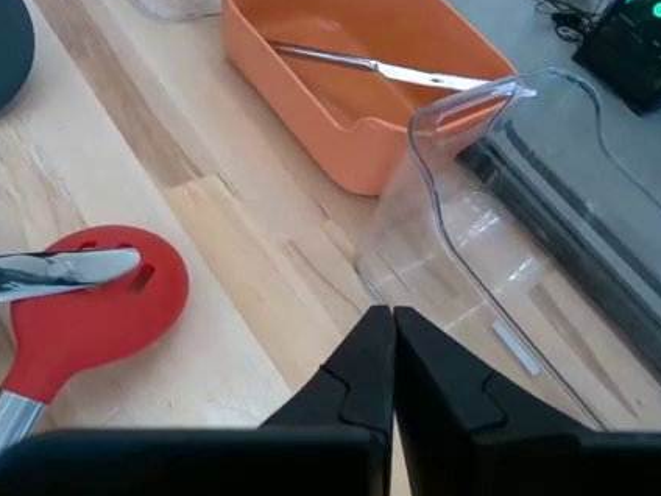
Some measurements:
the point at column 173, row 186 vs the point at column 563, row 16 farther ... point at column 563, row 16
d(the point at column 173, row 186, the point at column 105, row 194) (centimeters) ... 3.8
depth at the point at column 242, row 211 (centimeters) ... 31.3
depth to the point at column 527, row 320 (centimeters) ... 33.7
